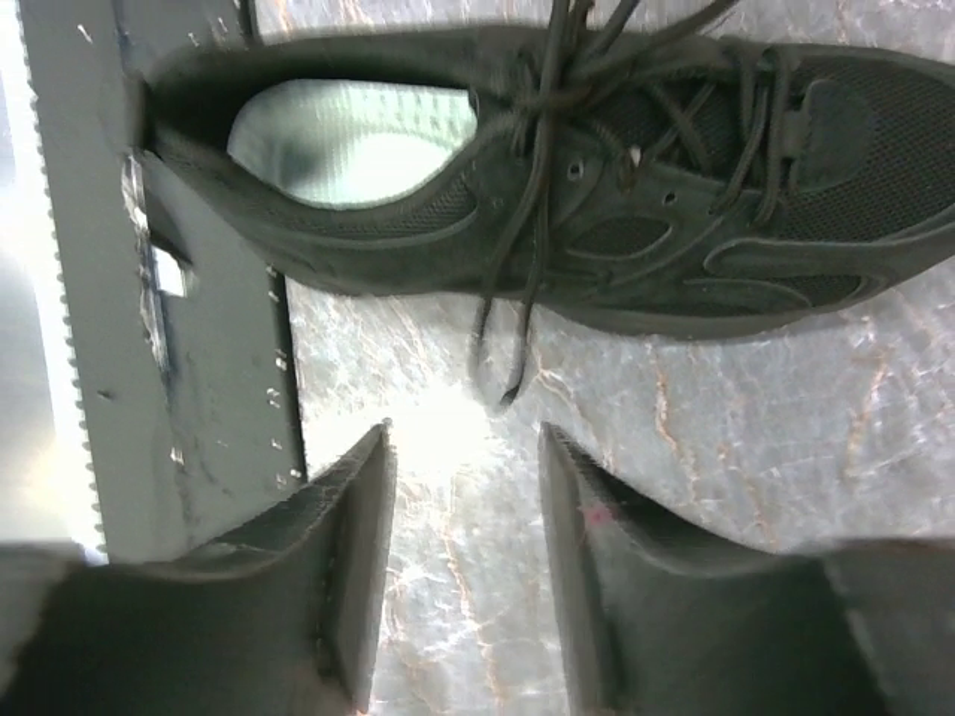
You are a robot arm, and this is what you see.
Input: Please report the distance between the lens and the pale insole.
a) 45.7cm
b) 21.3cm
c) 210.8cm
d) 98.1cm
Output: b
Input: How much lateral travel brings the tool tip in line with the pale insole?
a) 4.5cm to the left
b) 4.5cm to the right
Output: a
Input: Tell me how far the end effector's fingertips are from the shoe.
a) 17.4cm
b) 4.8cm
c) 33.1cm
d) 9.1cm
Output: d
